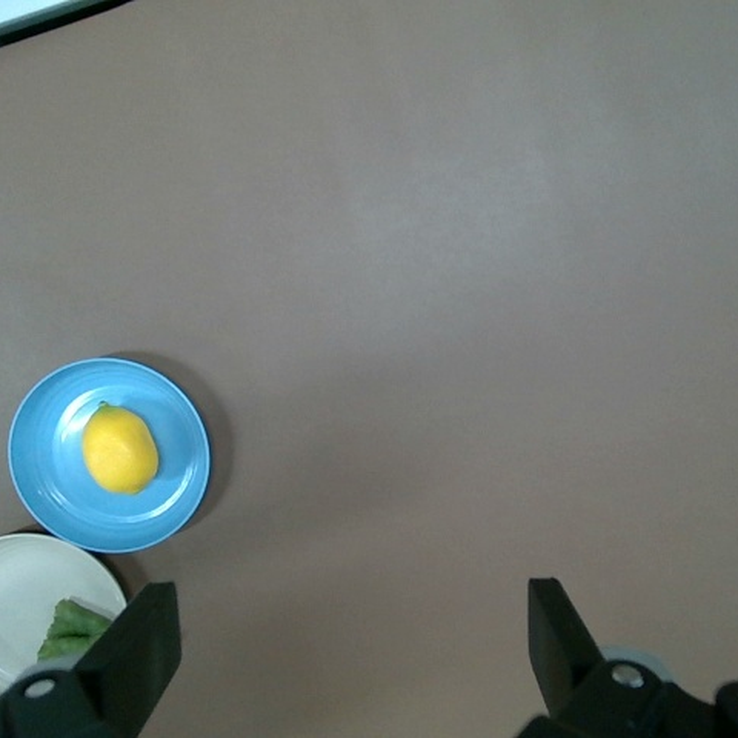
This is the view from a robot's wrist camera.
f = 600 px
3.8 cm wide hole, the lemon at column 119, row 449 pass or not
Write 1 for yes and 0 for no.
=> 0
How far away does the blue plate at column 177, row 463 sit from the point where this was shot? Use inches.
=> It's roughly 23.9 in from the lens.
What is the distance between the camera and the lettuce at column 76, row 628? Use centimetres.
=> About 61.6 cm.
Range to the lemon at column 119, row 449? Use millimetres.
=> The camera is 547 mm from the lemon at column 119, row 449.
